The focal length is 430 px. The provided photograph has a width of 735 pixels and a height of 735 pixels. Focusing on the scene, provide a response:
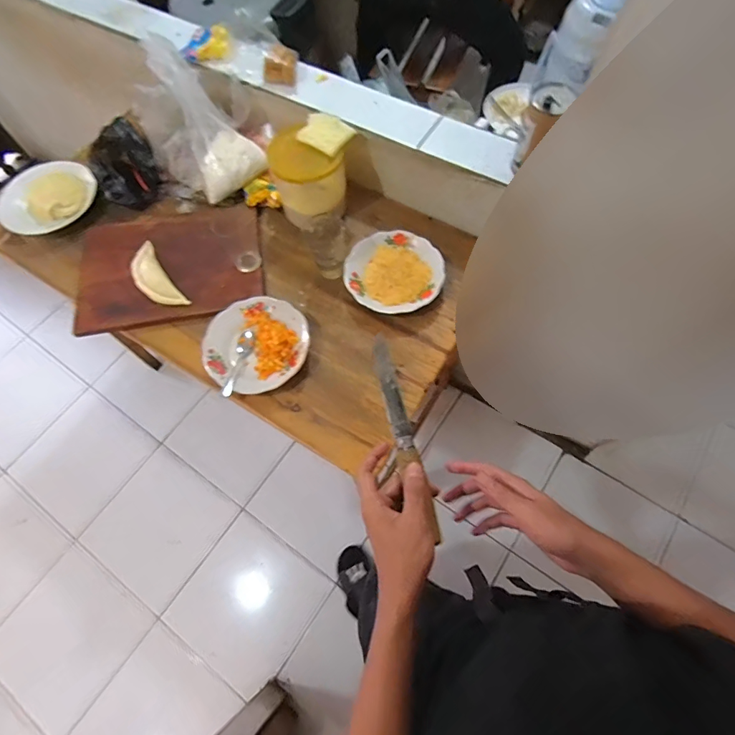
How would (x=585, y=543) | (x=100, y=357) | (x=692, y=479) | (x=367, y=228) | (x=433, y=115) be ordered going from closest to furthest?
(x=585, y=543)
(x=433, y=115)
(x=367, y=228)
(x=692, y=479)
(x=100, y=357)

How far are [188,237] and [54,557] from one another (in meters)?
1.200

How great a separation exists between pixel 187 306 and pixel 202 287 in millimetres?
54

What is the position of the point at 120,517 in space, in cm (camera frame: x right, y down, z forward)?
(-84.7, 51.5, 149.2)

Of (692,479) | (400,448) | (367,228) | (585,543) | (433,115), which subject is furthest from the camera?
(692,479)

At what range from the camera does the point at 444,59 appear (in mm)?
1651

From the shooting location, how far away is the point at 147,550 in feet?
4.804

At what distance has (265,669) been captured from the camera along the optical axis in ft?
4.516

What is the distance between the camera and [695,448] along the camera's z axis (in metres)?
1.418

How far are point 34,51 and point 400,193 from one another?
128.2 centimetres

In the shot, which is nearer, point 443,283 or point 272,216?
point 443,283

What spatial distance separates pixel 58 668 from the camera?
4.318 ft

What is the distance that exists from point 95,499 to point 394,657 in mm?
1492

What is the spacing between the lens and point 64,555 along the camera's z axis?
55.92 inches

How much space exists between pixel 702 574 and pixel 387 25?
2.054 m

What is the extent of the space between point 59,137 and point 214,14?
0.969 m

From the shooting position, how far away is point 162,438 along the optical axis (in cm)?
160.5

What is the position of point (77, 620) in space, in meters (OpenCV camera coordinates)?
(-0.916, 0.798, 1.371)

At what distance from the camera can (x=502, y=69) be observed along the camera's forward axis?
152.6cm

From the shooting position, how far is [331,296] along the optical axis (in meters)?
0.915

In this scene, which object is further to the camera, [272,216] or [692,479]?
[692,479]

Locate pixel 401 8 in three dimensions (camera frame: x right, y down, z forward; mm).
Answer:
(113, -1187, 1439)

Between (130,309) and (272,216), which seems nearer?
(130,309)
